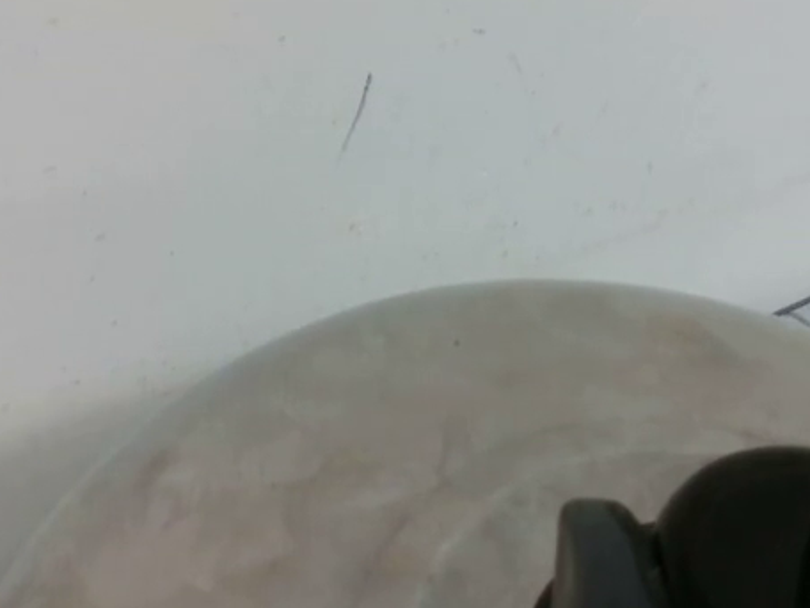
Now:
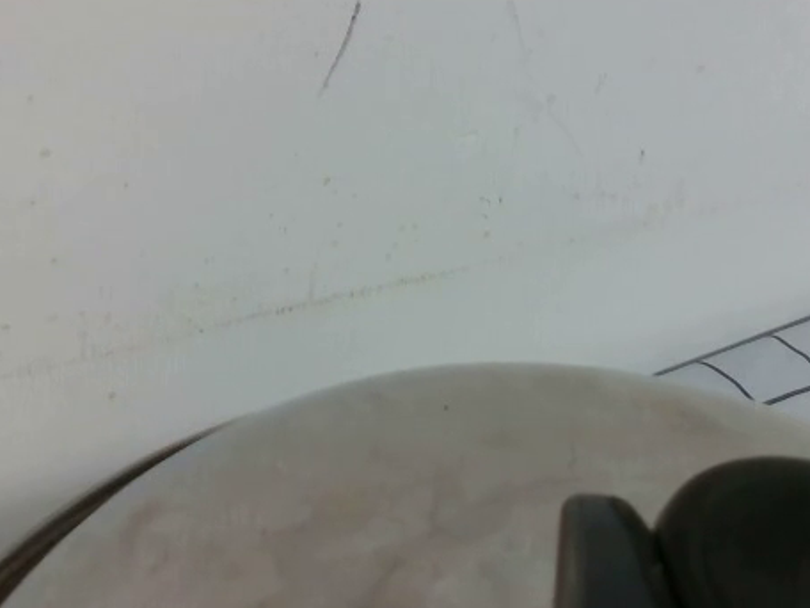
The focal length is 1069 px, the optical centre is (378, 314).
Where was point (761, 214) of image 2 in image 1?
[770, 205]
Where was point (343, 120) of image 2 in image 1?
[363, 173]
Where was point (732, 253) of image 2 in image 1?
[744, 243]
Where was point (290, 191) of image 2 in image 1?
[318, 239]
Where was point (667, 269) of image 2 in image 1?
[680, 264]
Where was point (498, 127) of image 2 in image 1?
[507, 161]
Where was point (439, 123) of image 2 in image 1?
[451, 165]
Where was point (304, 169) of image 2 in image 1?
[330, 219]
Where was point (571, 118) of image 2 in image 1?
[576, 144]
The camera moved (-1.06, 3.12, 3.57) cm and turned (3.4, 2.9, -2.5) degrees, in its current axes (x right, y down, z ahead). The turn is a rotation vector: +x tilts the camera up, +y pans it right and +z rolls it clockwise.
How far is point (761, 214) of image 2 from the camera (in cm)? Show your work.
In image 1: (770, 205)
Lens distortion: small
With the camera's turn undone = (770, 205) rotated by (-3.4, -2.9, 2.5) degrees = (711, 286)
Disparity in y = 286 - 214 = 72 px
Pixels from centre = 286 - 314 = -28 px
Depth = (focal length * move down - pixels from centre * move ahead) / disparity = (1069 * 3.12 - (-28) * 3.57) / 72 = (3335.28 - (-99.96)) / 72 = 3435.24 / 72 = 47.7 cm
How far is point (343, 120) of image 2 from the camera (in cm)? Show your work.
In image 1: (363, 173)
Lens distortion: small
With the camera's turn undone = (363, 173) rotated by (-3.4, -2.9, 2.5) degrees = (314, 235)
Disparity in y = 235 - 120 = 115 px
Pixels from centre = 235 - 314 = -79 px
Depth = (focal length * move down - pixels from centre * move ahead) / disparity = (1069 * 3.12 - (-79) * 3.57) / 115 = (3335.28 - (-282.03)) / 115 = 3617.31 / 115 = 31.5 cm
